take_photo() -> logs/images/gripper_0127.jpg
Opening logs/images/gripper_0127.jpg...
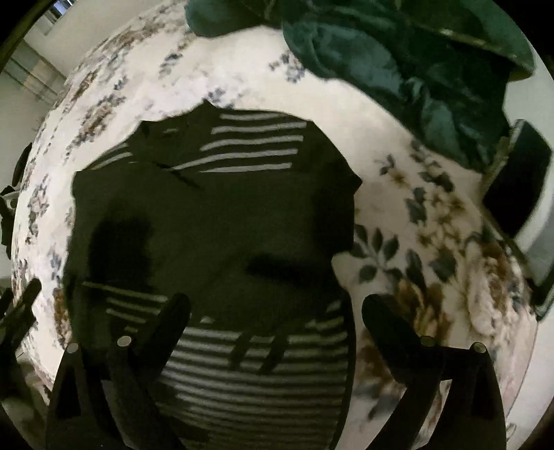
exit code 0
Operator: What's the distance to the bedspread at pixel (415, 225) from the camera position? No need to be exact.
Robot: 23 centimetres
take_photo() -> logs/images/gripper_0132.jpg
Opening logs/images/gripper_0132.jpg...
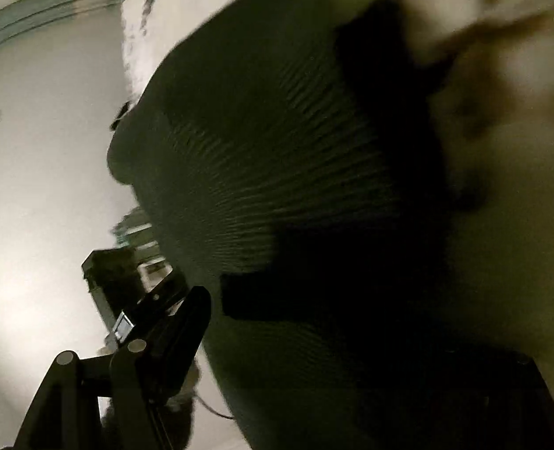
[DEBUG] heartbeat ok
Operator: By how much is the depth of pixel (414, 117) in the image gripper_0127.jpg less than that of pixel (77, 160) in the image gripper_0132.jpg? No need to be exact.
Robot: 134 centimetres
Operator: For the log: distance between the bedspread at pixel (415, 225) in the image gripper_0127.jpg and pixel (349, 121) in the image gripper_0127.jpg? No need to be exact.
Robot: 17 centimetres
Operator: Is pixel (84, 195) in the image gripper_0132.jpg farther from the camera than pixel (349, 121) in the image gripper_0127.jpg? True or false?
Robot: true
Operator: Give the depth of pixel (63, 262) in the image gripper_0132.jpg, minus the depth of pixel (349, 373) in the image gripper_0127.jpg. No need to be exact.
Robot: 143 centimetres
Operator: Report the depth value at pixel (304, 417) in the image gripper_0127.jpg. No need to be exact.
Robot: 20 centimetres
